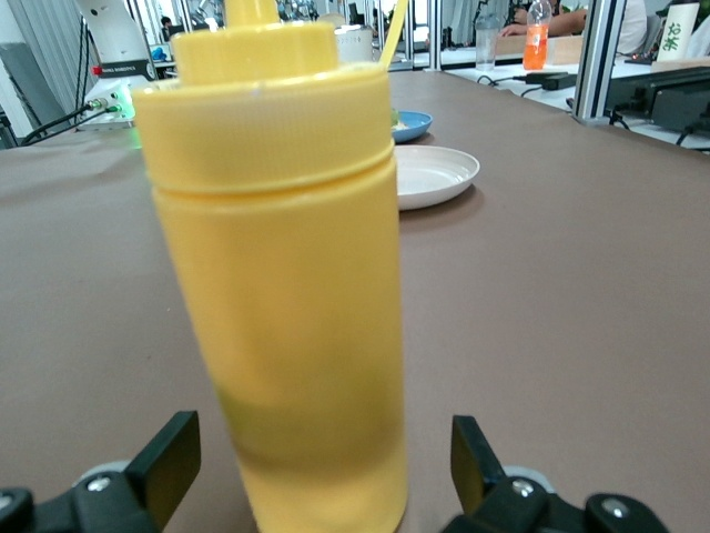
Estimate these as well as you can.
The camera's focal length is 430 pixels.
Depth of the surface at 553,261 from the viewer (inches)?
roughly 13.2in
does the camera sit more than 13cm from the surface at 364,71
nope
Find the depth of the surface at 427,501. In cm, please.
roughly 17.5cm
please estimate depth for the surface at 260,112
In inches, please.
roughly 3.1in
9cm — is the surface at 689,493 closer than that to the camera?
nope
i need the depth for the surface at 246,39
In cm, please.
roughly 8.1cm
